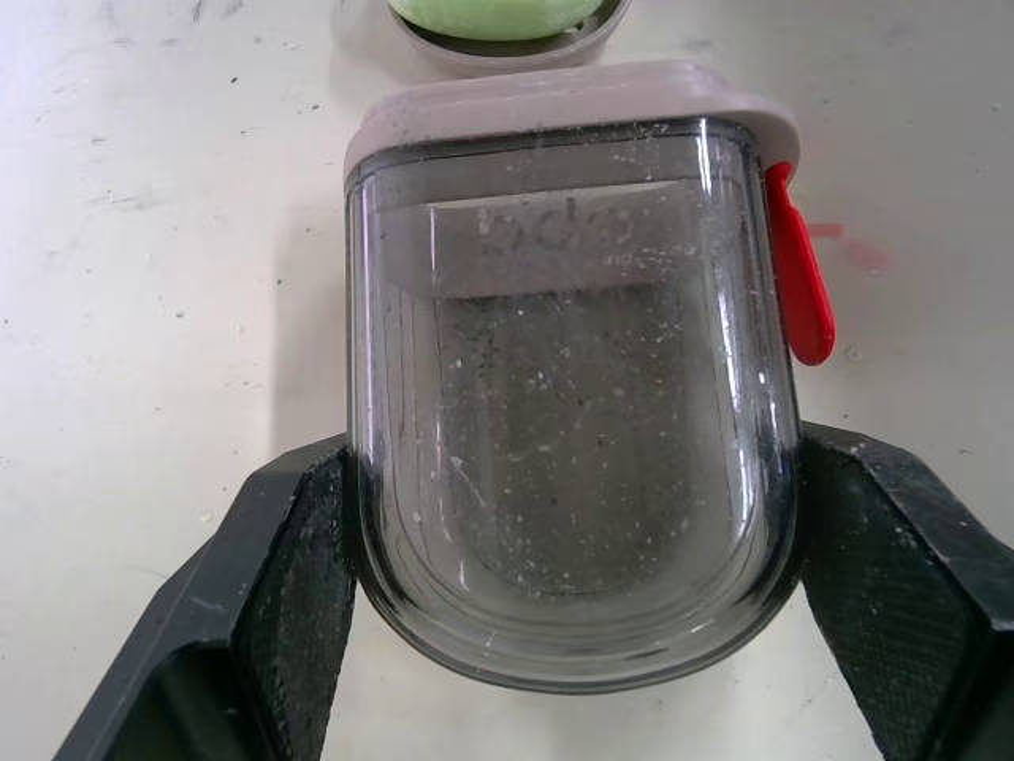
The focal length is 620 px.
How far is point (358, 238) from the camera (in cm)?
9.5
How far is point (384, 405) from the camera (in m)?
0.089
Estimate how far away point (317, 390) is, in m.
0.127
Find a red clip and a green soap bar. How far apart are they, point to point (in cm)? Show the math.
Red clip: pixel (808, 316), depth ≈ 9.2 cm
Green soap bar: pixel (484, 24), depth ≈ 12.7 cm
Offset in the image plane ≈ 8.1 cm
Depth offset = 12.7 − 9.2 = 3.5 cm
Total distance = √(offset in the image plane² + depth offset²) = √(8.1² + 3.5²) = 8.8 cm
